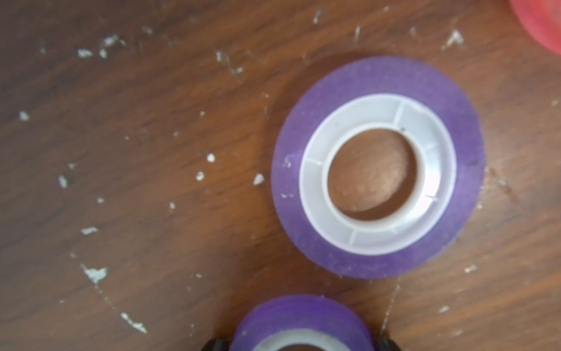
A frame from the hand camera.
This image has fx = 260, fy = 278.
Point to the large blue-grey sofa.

There isn't a large blue-grey sofa in this view.

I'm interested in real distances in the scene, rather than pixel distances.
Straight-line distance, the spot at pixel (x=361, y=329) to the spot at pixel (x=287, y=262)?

3.1 cm

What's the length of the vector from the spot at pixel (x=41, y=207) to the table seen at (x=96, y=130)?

3.0 cm

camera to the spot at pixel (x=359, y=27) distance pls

6.4 cm

